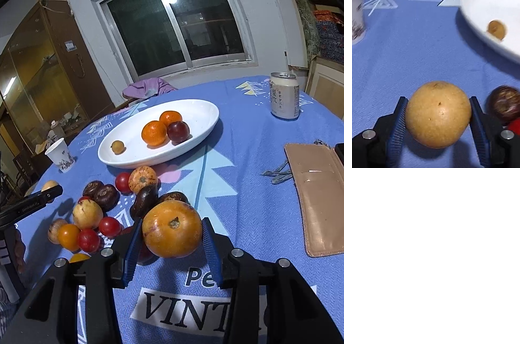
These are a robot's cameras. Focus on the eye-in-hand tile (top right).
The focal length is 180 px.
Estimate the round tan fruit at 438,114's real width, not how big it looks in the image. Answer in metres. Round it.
About 0.04m.

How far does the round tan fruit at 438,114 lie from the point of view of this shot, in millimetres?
About 95mm.

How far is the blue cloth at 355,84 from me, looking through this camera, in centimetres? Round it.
About 19cm.

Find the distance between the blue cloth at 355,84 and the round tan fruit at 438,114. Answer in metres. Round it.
About 0.13m.

